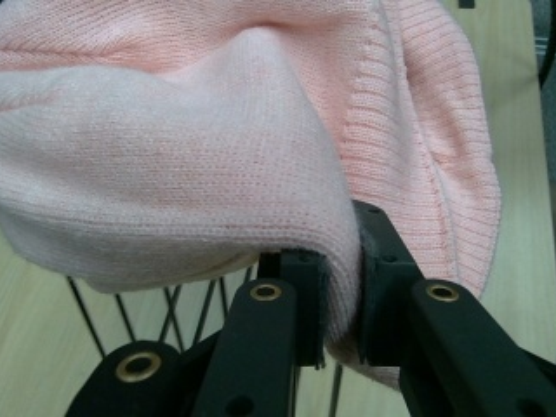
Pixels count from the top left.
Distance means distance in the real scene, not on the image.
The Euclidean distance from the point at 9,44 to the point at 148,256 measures 0.069 m.
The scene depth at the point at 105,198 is 0.085 m.
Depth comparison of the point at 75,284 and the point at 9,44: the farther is the point at 75,284.
